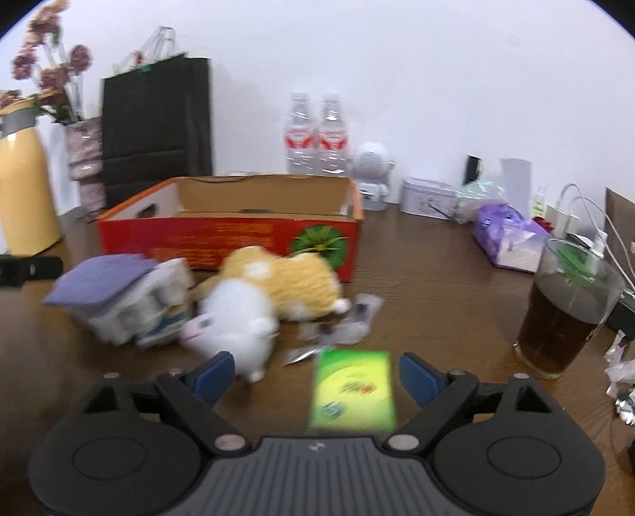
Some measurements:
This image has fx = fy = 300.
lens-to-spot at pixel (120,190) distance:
522mm
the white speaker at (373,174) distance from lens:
528mm
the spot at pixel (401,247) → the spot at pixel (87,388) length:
411mm
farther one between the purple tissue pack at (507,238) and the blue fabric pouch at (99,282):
the purple tissue pack
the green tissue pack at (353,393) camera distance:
174mm
